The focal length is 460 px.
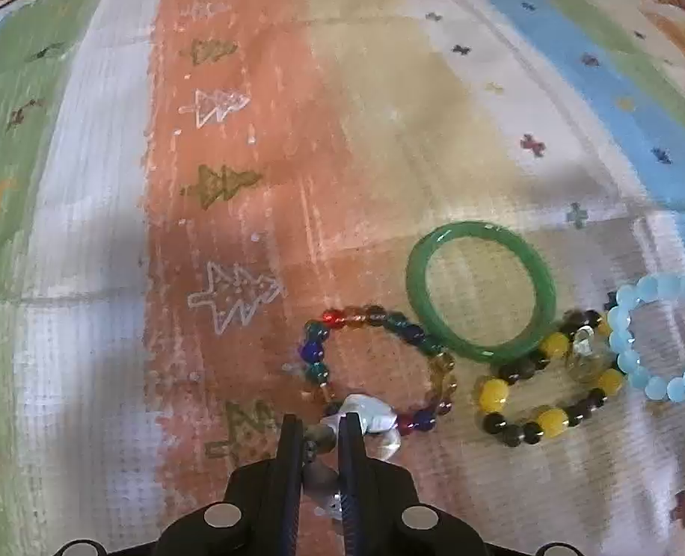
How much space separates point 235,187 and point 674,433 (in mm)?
263

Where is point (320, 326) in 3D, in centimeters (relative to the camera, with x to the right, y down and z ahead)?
(-0.9, 2.1, 19.7)

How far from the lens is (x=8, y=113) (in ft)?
0.83

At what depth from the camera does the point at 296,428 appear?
11.2 centimetres

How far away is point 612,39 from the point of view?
0.41 metres

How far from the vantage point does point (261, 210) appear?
22.5 cm

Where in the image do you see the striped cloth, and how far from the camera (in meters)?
[237,125], 0.256 meters

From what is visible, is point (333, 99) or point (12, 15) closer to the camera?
point (333, 99)

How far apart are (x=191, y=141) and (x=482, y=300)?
180 mm

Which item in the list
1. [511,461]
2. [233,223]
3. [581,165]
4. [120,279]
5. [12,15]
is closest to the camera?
[511,461]

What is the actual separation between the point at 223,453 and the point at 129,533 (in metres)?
0.05

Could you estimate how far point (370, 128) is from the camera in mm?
263

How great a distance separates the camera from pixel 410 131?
0.26 m

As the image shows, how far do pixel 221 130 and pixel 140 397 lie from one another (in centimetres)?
15.9

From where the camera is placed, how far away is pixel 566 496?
0.545 ft

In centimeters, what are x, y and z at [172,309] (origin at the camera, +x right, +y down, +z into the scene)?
(-7.5, 1.3, 19.2)

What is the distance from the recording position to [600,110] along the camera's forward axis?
0.31m

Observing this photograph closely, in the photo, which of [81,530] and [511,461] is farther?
[511,461]
